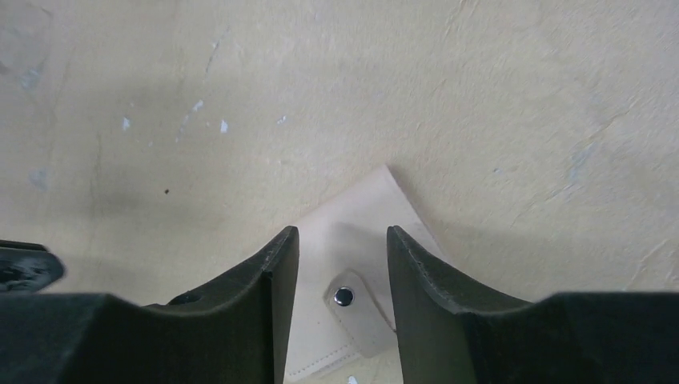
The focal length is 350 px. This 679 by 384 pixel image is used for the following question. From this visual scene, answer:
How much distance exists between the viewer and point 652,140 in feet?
0.506

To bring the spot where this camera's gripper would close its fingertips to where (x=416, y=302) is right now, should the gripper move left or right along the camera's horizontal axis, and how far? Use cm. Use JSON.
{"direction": "right", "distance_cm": 1.9}

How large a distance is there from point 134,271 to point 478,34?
0.814 feet

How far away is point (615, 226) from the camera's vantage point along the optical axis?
16.0 centimetres

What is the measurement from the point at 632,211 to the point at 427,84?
11.2 centimetres

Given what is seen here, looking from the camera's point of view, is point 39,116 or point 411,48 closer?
point 411,48

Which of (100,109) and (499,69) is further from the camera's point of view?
(100,109)

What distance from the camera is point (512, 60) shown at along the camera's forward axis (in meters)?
0.166

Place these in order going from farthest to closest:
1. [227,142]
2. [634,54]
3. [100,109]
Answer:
[100,109] > [227,142] > [634,54]

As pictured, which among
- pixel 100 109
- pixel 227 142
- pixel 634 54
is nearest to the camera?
pixel 634 54

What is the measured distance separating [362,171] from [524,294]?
0.102m

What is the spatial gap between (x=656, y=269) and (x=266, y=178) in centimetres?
19.8

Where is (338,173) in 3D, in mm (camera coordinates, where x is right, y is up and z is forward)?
(-4, 13, 190)

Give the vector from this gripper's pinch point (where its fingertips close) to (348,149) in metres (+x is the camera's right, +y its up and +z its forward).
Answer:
(0.003, 0.041, 0.038)

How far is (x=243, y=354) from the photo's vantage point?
68mm

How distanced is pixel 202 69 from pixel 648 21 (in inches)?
8.84

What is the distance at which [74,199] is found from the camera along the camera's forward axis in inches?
9.24

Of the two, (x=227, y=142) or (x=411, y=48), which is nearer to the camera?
(x=411, y=48)

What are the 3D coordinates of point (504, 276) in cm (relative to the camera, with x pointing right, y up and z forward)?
(7.9, -3.9, 17.3)

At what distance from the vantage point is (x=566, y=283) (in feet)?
0.546

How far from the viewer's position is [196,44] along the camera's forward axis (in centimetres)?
20.5

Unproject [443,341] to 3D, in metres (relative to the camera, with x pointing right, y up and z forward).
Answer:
(0.018, -0.026, 0.063)

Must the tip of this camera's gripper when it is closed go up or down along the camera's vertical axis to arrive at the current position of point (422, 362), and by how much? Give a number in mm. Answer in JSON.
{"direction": "down", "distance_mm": 23}

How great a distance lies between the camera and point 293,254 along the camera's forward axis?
12.7cm

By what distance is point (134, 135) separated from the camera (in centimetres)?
21.9

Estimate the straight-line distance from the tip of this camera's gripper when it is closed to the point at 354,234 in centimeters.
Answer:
3.8

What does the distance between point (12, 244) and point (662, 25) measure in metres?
0.306
